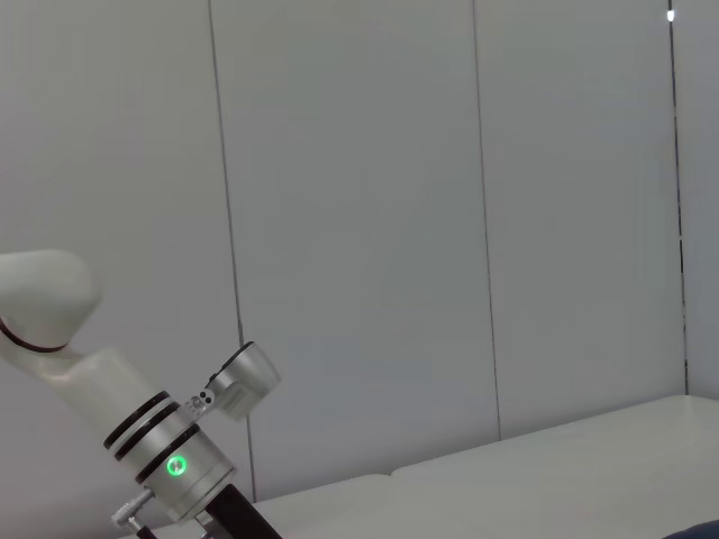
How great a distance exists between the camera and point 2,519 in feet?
2.417

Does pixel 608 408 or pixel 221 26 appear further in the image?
pixel 608 408

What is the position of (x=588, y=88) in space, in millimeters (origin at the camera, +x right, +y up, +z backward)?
(334, 277, -1032)

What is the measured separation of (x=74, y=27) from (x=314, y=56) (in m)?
0.273

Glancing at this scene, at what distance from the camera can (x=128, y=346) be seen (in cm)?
77.6

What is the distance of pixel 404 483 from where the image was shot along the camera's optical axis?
2.832 ft

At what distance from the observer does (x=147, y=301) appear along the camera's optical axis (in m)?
0.782

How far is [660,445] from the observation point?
92.3 centimetres

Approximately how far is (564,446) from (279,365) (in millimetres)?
416

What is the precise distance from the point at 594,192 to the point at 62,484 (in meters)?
0.824

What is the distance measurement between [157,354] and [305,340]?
0.586 feet

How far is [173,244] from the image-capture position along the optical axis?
79.1cm

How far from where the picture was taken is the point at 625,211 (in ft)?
3.514

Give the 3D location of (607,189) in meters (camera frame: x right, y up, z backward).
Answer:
(0.371, 0.128, -1.055)

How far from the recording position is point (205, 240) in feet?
2.642

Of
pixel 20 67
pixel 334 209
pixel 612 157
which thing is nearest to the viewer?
pixel 20 67

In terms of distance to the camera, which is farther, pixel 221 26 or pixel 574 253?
pixel 574 253

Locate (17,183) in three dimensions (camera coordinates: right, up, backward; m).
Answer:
(-0.368, 0.093, -0.724)

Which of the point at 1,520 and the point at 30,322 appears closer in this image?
the point at 30,322

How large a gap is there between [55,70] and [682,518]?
0.811 m

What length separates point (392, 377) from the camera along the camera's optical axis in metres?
0.917

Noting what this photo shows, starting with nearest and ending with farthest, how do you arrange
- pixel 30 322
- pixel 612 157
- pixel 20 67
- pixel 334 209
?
pixel 30 322, pixel 20 67, pixel 334 209, pixel 612 157

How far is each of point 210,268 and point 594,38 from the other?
2.204 ft
